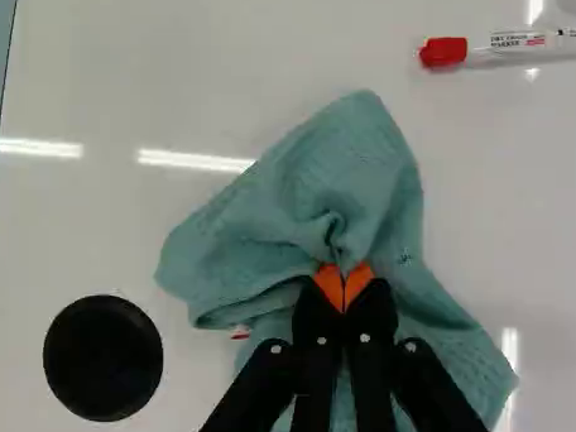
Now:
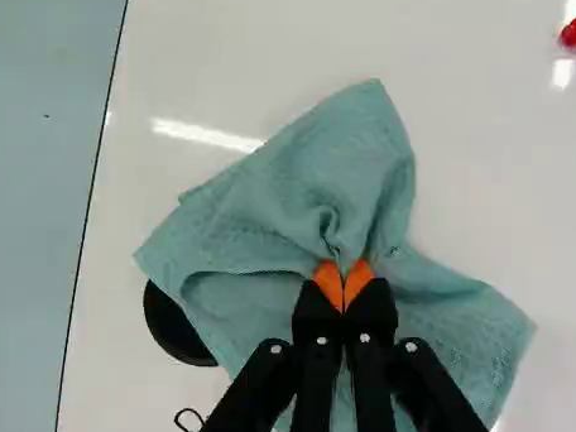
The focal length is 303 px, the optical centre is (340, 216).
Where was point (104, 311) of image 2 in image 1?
[8, 373]
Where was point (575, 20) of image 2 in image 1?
[429, 41]
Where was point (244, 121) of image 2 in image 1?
[120, 174]
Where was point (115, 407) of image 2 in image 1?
out of view
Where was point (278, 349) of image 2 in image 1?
on the gripper
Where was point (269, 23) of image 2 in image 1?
[135, 76]
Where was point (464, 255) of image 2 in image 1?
hidden
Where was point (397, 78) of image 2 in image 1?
[264, 116]
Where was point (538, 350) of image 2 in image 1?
hidden
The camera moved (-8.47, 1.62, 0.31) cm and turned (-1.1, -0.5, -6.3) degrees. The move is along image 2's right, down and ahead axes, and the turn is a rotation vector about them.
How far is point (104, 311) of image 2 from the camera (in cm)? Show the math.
In image 1: (8, 373)
Lens distortion: too large to triangulate
Depth by eye ≈ 21.7 cm
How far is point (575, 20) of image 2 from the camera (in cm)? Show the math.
In image 1: (429, 41)
Lens distortion: small
With the camera's turn undone = (429, 41) rotated by (1.1, 0.5, 6.3) degrees = (452, 44)
Shift in x = 452 - 575 = -123 px
Pixels from centre = 452 - 340 = 112 px
Depth = (focal length × move right - pixels from centre × move ahead) / shift = (303 × (-8.47) - 112 × 0.31) / (-123) = (-2566.41 - 34.72) / (-123) = -2601.13 / (-123) = 21.1 cm
